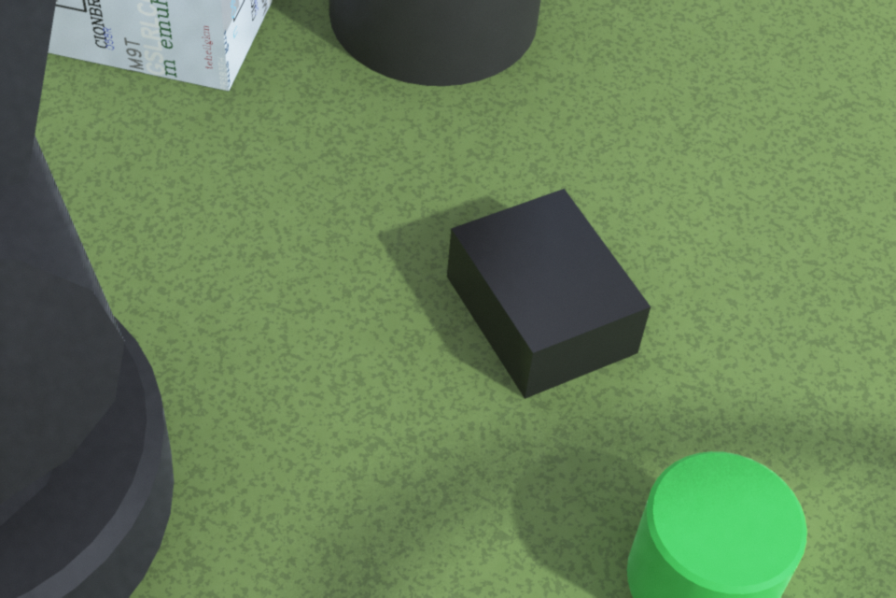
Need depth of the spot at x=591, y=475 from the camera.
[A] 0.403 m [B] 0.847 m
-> [A]
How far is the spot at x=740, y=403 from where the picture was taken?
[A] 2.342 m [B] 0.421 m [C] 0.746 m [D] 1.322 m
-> [B]
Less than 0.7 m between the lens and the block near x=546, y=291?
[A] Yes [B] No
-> [A]
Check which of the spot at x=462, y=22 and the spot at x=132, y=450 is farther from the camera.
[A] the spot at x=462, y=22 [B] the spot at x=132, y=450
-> [A]
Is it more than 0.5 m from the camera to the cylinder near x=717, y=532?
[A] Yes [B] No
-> [B]
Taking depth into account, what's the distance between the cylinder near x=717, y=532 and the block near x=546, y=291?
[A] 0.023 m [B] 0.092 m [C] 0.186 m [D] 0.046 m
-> [B]
